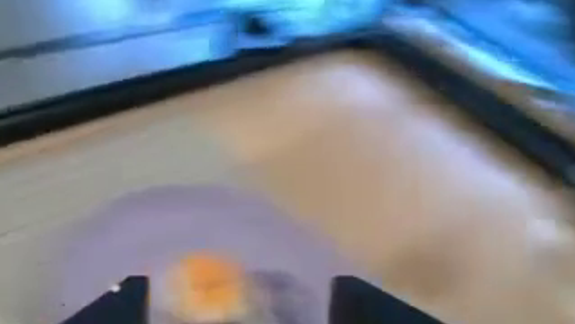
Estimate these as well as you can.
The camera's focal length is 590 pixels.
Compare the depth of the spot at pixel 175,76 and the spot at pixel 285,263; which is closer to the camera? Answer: spot at pixel 285,263
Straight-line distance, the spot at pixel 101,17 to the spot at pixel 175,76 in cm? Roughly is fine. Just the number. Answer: 207
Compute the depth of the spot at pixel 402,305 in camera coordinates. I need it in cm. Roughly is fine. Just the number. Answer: 9
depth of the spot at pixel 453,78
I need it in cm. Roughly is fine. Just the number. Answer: 77
